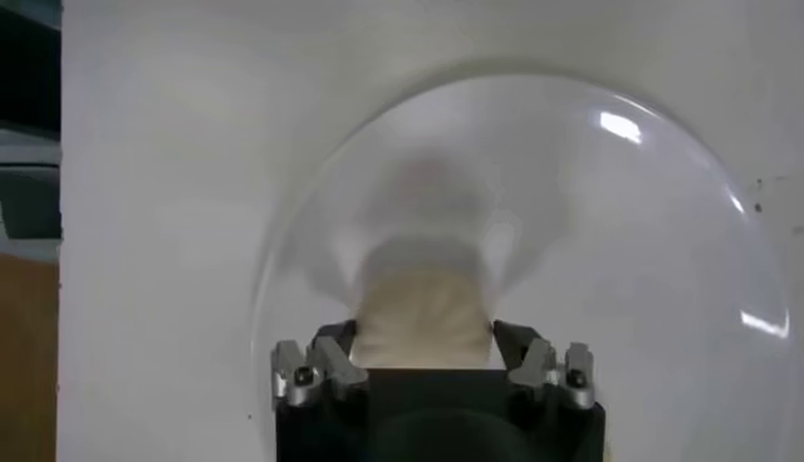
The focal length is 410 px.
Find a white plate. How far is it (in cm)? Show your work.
Position in the image: (523, 166)
Opposite edges: (268, 258), (776, 275)
Apparent size = sqrt((776 - 268)**2 + (275 - 258)**2) = 508 px
Real size ~ 30.9 cm
Depth = focal length * real size / apparent size = 410 * 30.9 / 508 = 24.9 cm
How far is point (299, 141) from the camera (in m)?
0.253
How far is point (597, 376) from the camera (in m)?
0.255
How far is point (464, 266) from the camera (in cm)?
25.3
